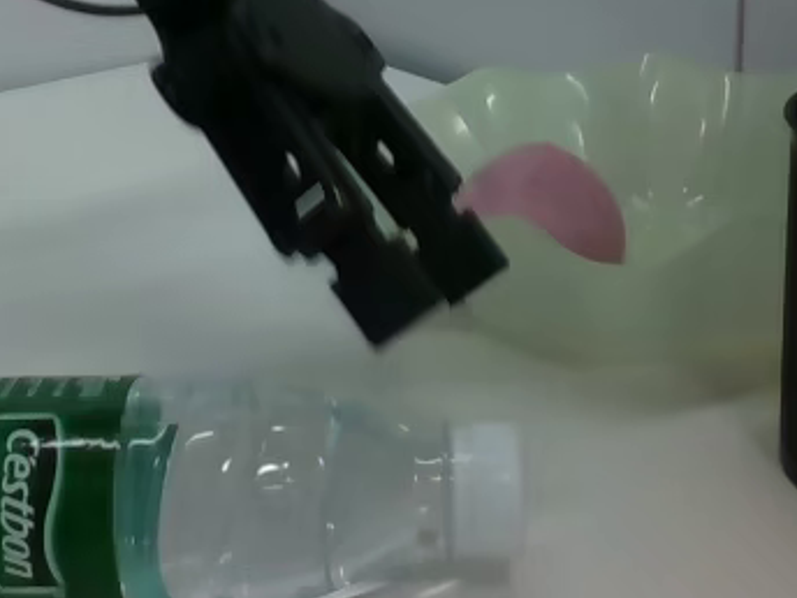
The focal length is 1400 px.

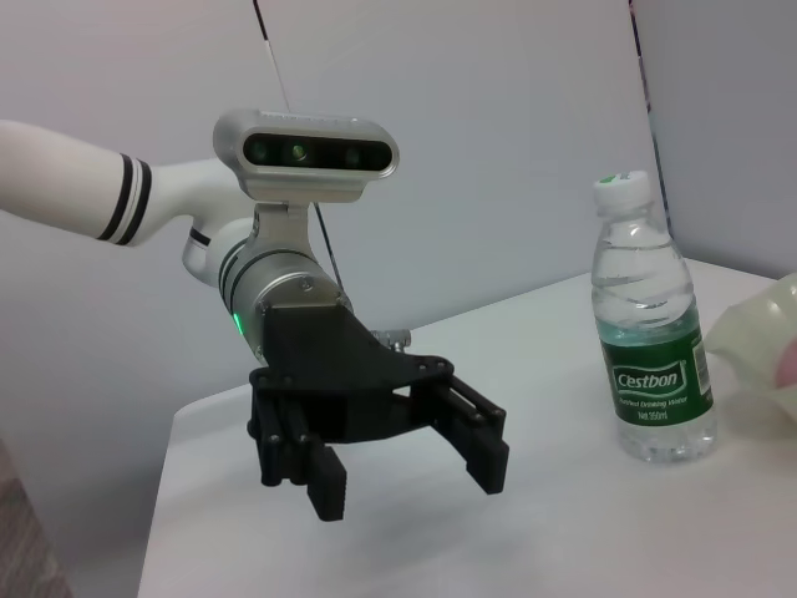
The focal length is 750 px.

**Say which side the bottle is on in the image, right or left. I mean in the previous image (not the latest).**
left

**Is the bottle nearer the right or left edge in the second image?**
right

